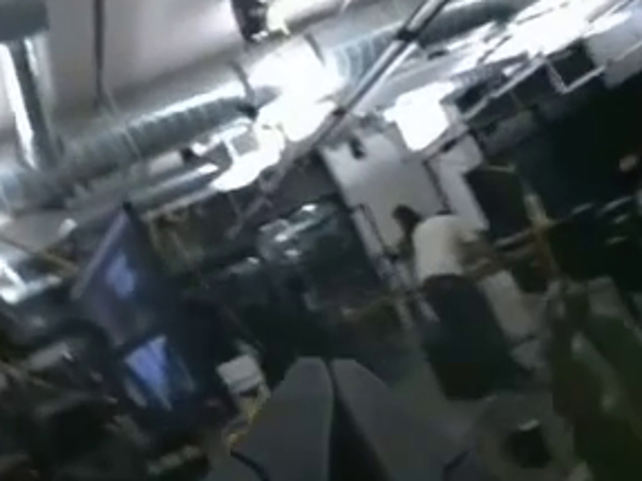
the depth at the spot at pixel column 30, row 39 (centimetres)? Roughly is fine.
317

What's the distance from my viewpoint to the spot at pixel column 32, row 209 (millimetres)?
4623

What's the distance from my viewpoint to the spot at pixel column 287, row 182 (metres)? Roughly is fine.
5.16

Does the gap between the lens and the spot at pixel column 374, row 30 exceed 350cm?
yes

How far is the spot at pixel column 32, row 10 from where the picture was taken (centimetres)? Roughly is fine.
291

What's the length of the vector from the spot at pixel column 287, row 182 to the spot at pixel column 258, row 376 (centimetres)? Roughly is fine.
395

